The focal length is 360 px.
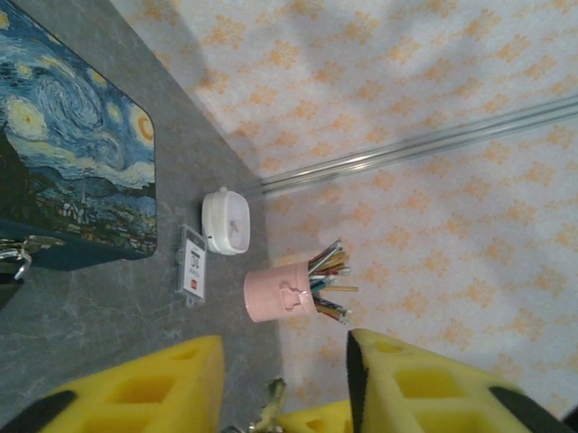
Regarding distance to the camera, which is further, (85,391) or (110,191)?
(110,191)

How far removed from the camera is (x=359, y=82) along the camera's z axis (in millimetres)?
637

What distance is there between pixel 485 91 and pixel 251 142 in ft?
1.570

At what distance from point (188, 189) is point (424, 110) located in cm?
51.6

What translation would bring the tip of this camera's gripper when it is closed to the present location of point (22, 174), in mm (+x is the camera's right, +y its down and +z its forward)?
(-135, -57, 86)

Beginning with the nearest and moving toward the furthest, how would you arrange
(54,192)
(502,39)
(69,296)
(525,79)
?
(54,192) < (69,296) < (502,39) < (525,79)

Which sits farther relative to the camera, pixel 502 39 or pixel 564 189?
pixel 564 189

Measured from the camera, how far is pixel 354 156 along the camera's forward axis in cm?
84.0

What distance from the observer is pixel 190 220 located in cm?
48.4

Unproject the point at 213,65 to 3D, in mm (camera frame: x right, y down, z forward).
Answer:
(-113, -243, 565)

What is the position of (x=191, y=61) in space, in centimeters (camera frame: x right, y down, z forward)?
(-14.4, -24.3, 55.1)

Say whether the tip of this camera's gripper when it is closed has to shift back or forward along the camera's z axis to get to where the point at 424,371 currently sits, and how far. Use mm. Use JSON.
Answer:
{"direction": "back", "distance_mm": 24}

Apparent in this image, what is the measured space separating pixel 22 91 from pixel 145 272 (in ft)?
0.728

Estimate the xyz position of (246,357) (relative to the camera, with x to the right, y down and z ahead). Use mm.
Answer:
(-61, 221, 558)

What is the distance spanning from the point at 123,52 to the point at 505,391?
48.5 centimetres

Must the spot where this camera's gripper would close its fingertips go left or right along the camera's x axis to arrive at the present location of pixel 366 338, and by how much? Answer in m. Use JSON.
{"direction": "right", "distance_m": 0.018}

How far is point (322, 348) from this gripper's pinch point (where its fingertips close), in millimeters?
688

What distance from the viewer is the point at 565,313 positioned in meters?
0.632

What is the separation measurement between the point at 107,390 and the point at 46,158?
6.91 inches

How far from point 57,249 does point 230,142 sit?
1.782 ft

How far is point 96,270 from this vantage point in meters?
0.308

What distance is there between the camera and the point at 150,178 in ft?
0.938

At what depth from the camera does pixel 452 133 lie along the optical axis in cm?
78.7

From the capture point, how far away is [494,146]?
77.6 cm

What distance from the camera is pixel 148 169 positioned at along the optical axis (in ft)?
0.936

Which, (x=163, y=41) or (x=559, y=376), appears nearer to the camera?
(x=163, y=41)

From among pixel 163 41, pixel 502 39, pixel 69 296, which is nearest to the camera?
pixel 69 296
